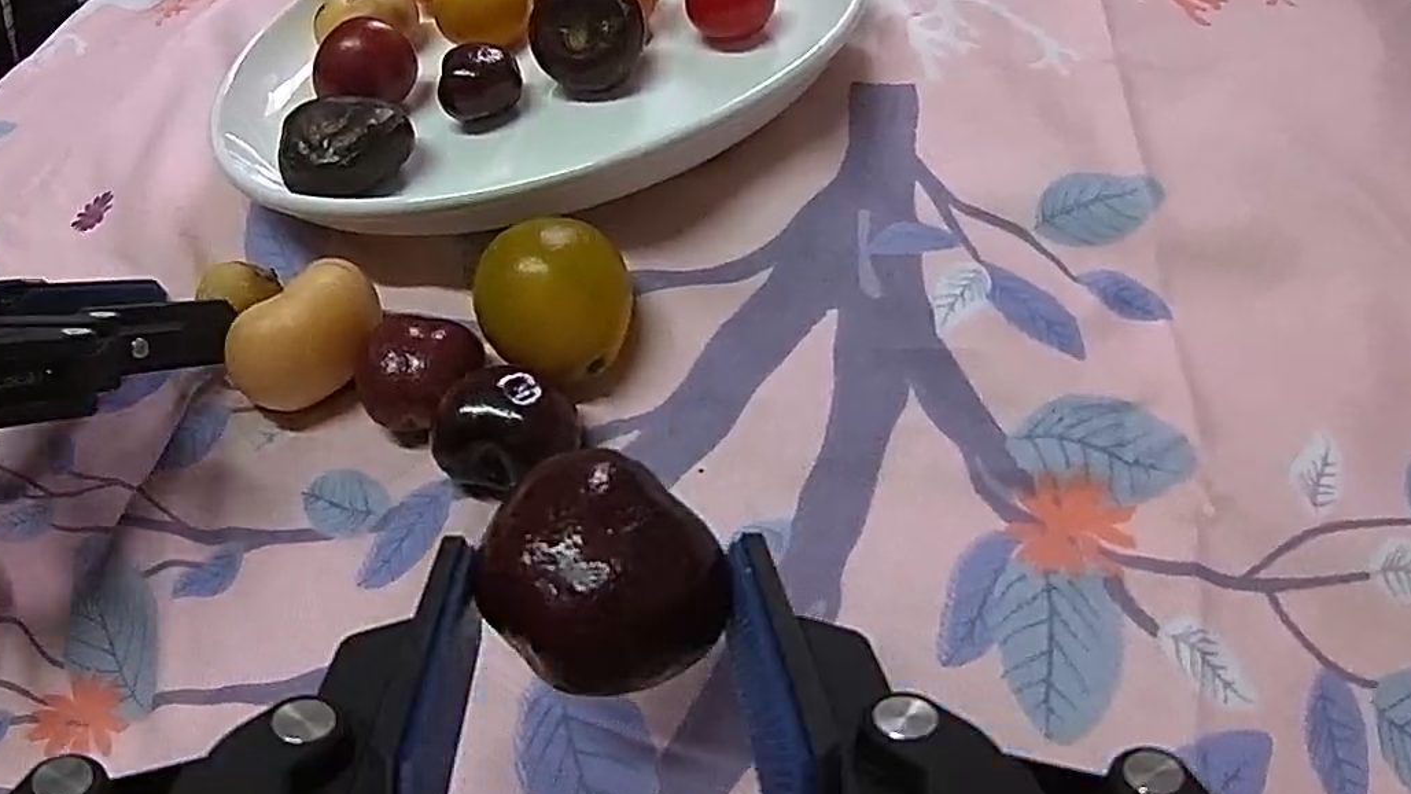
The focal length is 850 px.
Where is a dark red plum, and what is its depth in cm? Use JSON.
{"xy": [601, 594], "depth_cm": 10.4}
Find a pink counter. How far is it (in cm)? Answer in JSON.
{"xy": [1238, 276], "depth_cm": 18.1}
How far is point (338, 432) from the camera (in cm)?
21.4
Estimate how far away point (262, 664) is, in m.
0.172
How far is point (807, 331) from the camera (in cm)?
20.6
